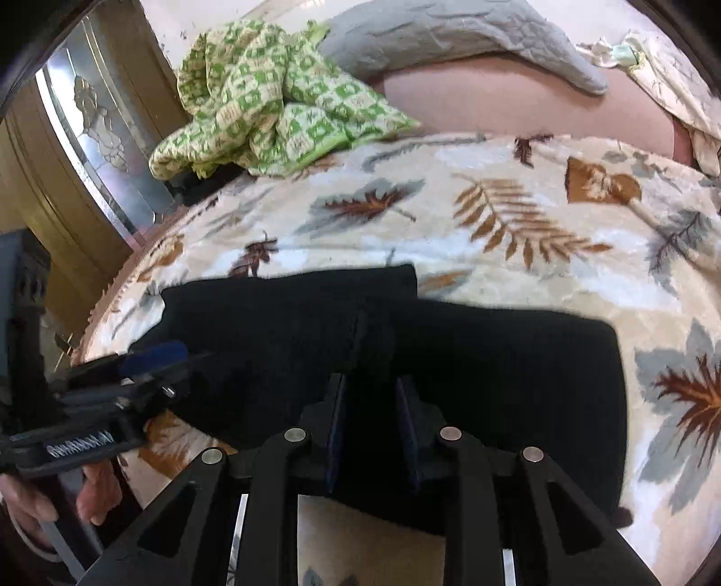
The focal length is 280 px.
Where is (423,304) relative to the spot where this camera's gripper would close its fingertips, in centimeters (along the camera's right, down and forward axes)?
(2.7, -4.0, 0.8)

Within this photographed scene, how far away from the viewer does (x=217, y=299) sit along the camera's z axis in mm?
219

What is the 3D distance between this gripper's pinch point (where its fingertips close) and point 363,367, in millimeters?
10

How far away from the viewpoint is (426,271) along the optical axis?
0.219 metres

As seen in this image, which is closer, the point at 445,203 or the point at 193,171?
the point at 445,203

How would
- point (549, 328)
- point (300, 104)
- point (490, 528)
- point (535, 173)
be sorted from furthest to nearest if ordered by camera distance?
point (300, 104), point (535, 173), point (549, 328), point (490, 528)

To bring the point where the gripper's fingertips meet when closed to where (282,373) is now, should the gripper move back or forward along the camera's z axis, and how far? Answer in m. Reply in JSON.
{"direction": "forward", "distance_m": 0.029}

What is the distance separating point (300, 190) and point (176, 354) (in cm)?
31.7

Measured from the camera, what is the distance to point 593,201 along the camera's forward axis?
8.53 inches

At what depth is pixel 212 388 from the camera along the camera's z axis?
0.556 ft

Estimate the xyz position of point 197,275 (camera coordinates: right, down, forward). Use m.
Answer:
(-0.229, -0.047, 0.322)

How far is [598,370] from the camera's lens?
0.299ft

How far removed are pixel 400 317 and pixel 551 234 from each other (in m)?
0.182

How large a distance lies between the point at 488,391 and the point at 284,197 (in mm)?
401

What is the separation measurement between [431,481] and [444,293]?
0.155 m

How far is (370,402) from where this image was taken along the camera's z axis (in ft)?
0.404

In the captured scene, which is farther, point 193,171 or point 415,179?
point 193,171

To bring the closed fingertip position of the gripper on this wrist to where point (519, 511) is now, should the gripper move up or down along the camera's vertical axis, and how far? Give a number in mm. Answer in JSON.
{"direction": "down", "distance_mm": 17}

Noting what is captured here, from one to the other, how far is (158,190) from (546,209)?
4.227 ft

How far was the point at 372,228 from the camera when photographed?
27.7 cm

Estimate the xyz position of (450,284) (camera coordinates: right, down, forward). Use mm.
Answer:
(63, -20, 204)

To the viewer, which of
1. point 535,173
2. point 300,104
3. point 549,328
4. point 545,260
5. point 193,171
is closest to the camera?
point 549,328

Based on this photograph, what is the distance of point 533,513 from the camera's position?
0.044 m

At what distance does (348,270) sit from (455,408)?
0.404 feet

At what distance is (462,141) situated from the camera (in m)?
0.379

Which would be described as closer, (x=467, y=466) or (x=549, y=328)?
(x=467, y=466)

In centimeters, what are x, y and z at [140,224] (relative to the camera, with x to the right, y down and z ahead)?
(-92.1, -35.0, 80.7)
